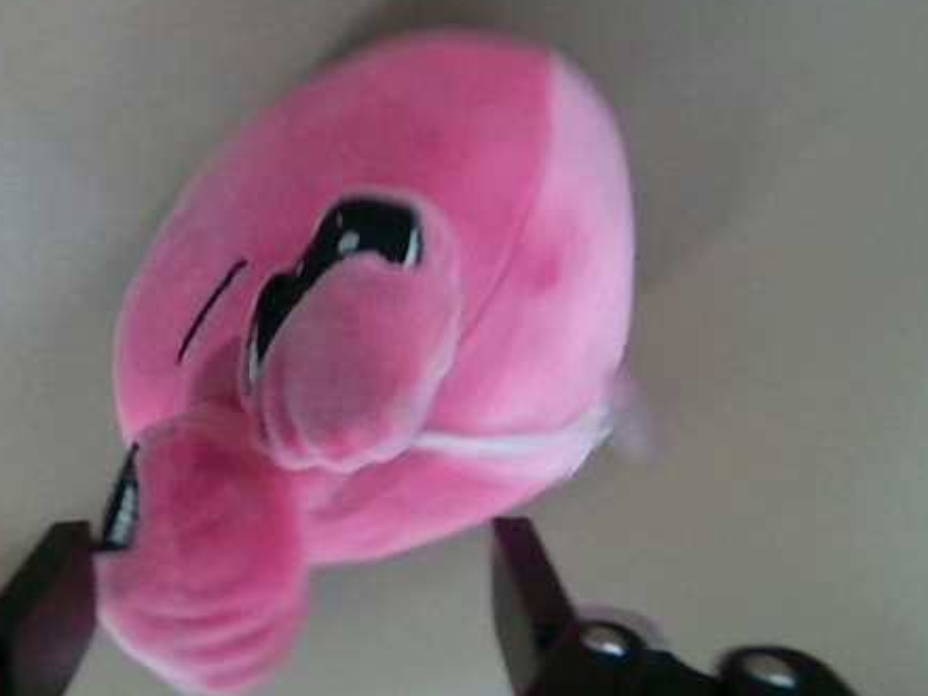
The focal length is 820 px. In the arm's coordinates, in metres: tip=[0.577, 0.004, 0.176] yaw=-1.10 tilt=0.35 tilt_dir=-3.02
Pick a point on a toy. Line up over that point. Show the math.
Toy: pixel (385, 350)
Where the gripper would land: (310, 469)
Offset right in the image ≈ 0.016 m
Offset up in the image ≈ 0.029 m
Image right, in the arm's axes = (cos(yaw), sin(yaw)) = (cos(-1.10), sin(-1.10)) = (0.454, -0.891)
Image up, in the arm's axes = (-sin(yaw), cos(yaw)) = (0.891, 0.454)
Move = offset right × image right + offset up × image up = 0.016 × (0.454, -0.891) + 0.029 × (0.891, 0.454) = (0.033, -0.001) m
Target = tip + move = (0.577, 0.004) + (0.033, -0.001) = (0.610, 0.003) m
Distance to move = √(0.033² + (-0.001)²) = 0.033 m
Lined up to begin with (within 0.02 m)? 0.033 ≥ 0.02, so no
